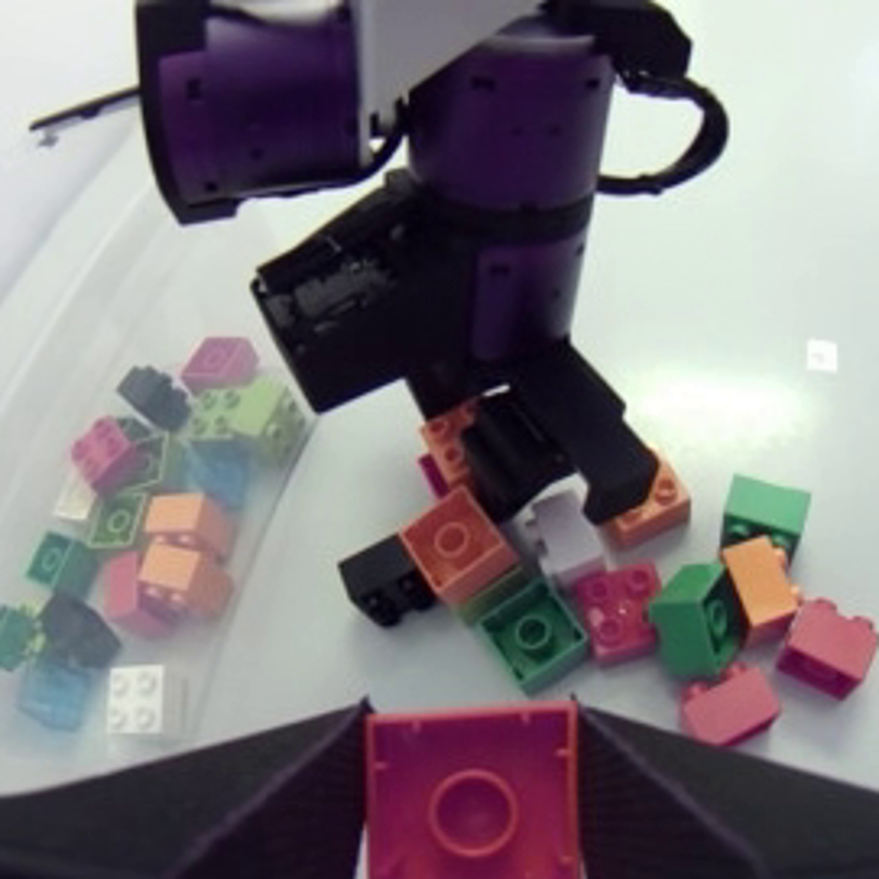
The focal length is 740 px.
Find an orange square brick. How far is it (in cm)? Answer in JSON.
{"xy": [458, 549], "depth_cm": 28.1}
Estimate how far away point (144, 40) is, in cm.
12.0
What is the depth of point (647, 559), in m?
0.298
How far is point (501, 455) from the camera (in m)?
0.238
